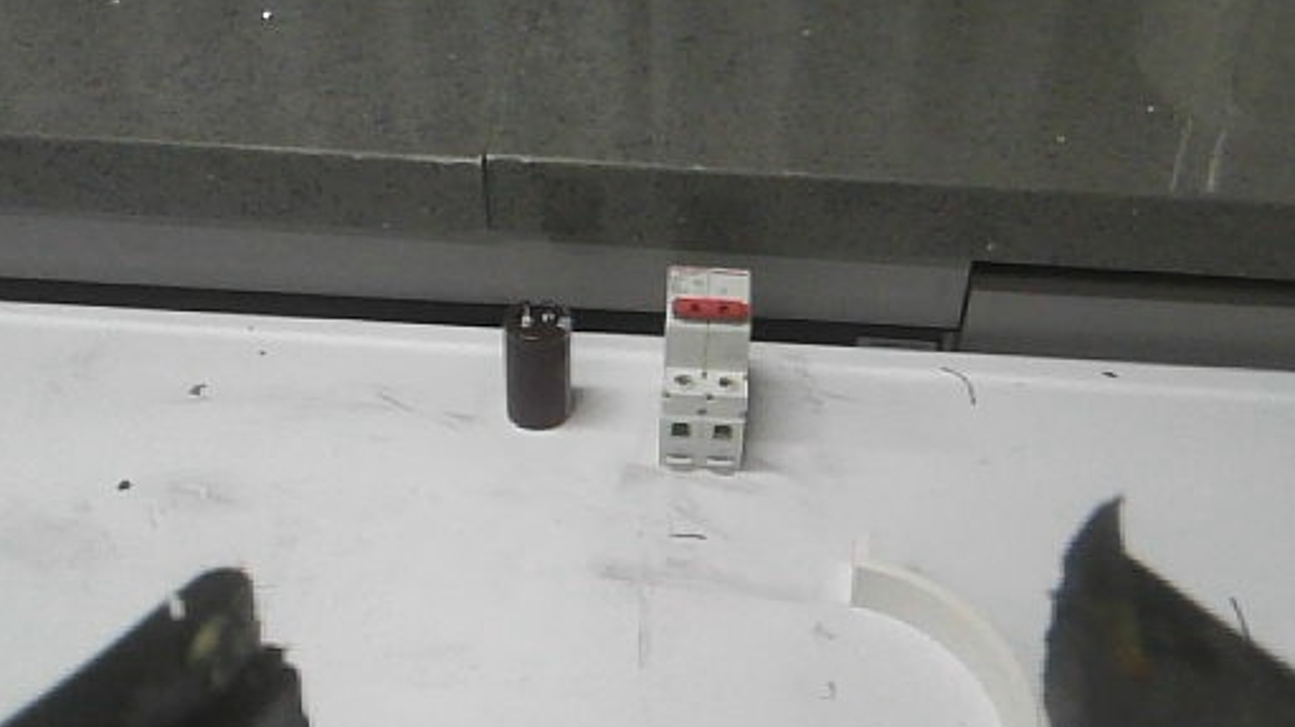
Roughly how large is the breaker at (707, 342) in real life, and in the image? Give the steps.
True span ≈ 8.3 cm
Endpoints: (701, 463), (711, 269)
Apparent span = sqrt((711 - 701)^2 + (463 - 269)^2) = 194 px
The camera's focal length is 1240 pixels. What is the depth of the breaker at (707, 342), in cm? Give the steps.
Distance from the camera = focal length * true span / apparent span = 1240 * 8.3 / 194 = 53.1 cm
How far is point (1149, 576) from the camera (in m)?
0.105
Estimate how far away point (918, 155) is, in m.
0.571
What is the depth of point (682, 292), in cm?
52.1
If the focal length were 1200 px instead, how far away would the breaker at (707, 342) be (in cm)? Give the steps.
Distance from the camera = focal length * true span / apparent span = 1200 * 8.3 / 194 = 51.3 cm
